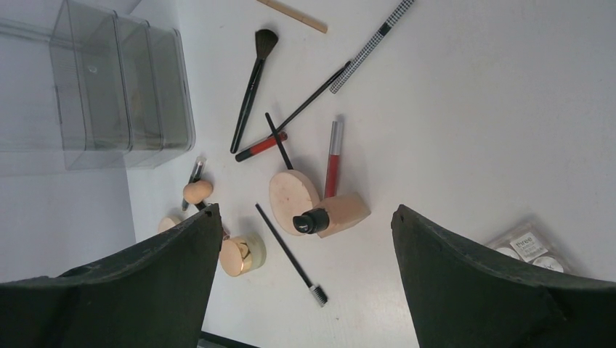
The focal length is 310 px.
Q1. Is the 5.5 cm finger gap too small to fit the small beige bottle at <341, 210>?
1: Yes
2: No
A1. 2

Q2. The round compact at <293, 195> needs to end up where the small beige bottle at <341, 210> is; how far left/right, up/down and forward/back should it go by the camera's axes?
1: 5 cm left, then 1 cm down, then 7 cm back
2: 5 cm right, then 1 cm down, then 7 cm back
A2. 2

